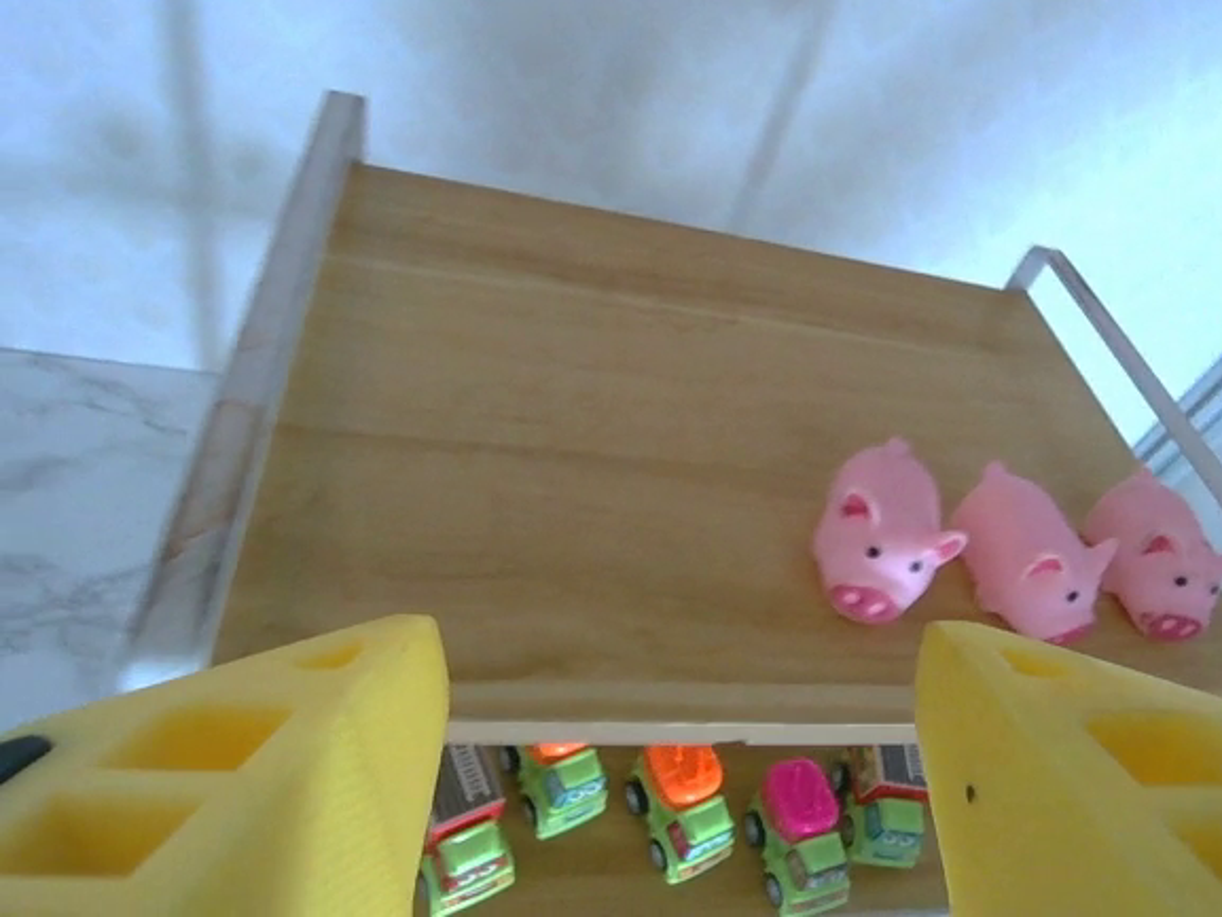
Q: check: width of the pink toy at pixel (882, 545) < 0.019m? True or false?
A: False.
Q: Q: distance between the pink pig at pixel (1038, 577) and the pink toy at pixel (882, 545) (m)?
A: 0.045
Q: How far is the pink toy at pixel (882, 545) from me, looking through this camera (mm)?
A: 201
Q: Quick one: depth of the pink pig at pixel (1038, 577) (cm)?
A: 21.1
